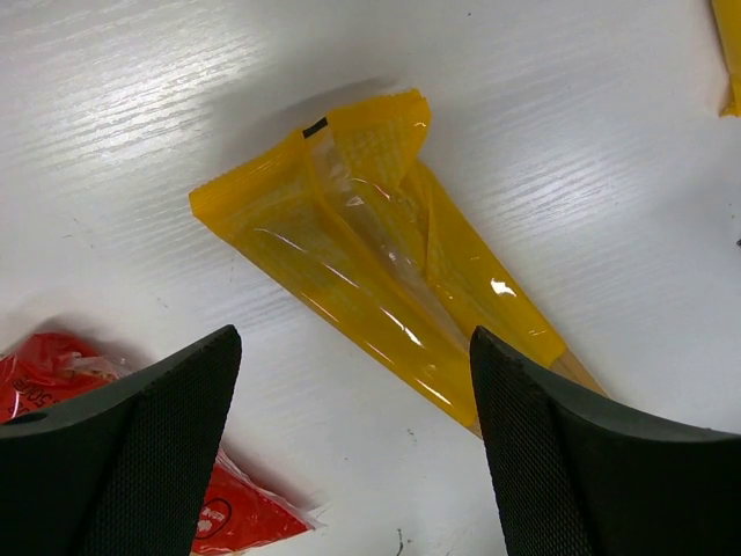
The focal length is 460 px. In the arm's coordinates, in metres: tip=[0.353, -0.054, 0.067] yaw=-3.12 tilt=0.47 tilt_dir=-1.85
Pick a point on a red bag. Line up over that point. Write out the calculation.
Red bag: at (54, 367)
Going straight down, the gripper lands at: (342, 285)
Error right in the image ≈ -0.114 m
Error up in the image ≈ -0.028 m
Image right, in the arm's axes = (cos(yaw), sin(yaw)) = (cos(-3.12), sin(-3.12)) = (-1.000, -0.022)
Image up, in the arm's axes = (-sin(yaw), cos(yaw)) = (0.022, -1.000)
Move = error right * image right + error up * image up = -0.114 * (-1.000, -0.022) + (-0.028) * (0.022, -1.000) = (0.113, 0.031) m
Goal = tip + move = (0.353, -0.054) + (0.113, 0.031) = (0.466, -0.023) m
Length of the move = sqrt(0.113^2 + 0.031^2) = 0.117 m
Lined up before moving (within 0.02 m)? 0.117 >= 0.02, so no
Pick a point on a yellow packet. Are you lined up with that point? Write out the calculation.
Yellow packet: at (338, 211)
Going straight down, the gripper lands at: (342, 285)
Error right in the image ≈ 0.000 m
Error up in the image ≈ 0.029 m
Image right, in the arm's axes = (cos(yaw), sin(yaw)) = (cos(-3.12), sin(-3.12)) = (-1.000, -0.022)
Image up, in the arm's axes = (-sin(yaw), cos(yaw)) = (0.022, -1.000)
Move = error right * image right + error up * image up = 0.000 * (-1.000, -0.022) + 0.029 * (0.022, -1.000) = (0.001, -0.029) m
Goal = tip + move = (0.353, -0.054) + (0.001, -0.029) = (0.354, -0.083) m
Length of the move = sqrt(0.001^2 + (-0.029)^2) = 0.029 m
Lined up (within 0.02 m)? 0.029 >= 0.02, so no
